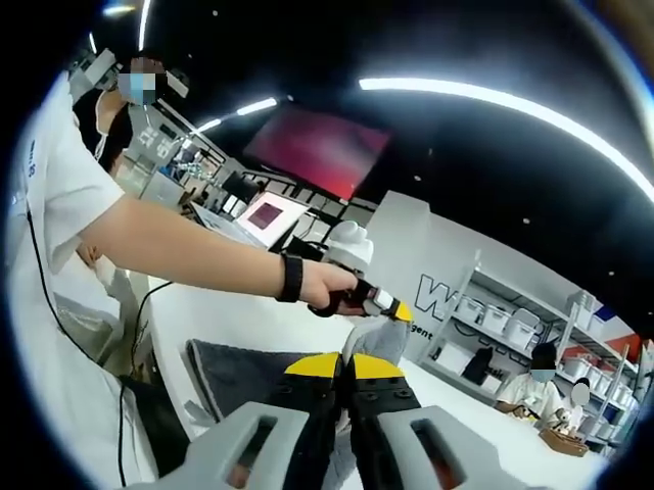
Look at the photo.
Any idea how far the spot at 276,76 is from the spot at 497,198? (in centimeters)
341.9 cm.
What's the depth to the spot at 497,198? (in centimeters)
212.7 cm.
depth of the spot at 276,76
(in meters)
2.172 m.
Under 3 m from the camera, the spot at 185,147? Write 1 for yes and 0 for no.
0
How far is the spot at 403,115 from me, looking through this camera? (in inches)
80.3 in.
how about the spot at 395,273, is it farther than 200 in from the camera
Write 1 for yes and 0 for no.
0
